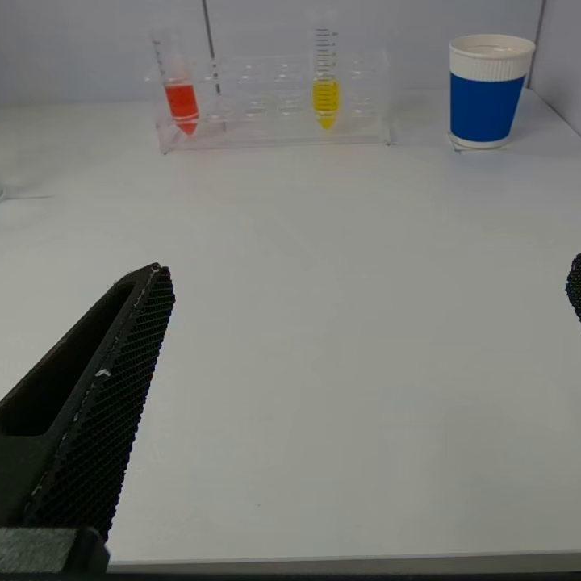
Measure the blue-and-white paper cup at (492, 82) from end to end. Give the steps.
Physical span: about 10.7 cm
Endpoints: (492, 34), (492, 147)
Span in the image = 147 - 34 = 113 px
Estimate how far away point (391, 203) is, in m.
0.439
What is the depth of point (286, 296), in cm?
34.5
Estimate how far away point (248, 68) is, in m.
0.651
